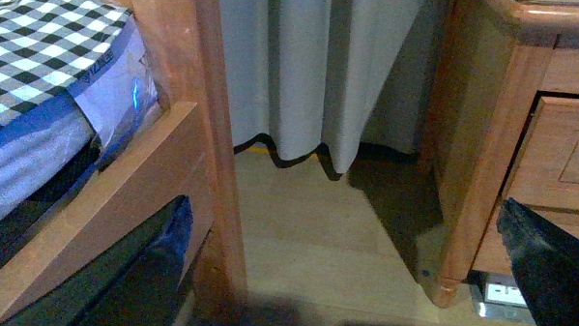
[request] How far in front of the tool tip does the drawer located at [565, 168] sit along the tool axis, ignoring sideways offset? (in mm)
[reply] That'd be 270 mm.
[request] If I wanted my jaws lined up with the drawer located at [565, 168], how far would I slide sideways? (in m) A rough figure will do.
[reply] Looks like 0.28 m to the right.
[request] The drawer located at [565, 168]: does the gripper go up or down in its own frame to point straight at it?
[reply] Move the gripper down.
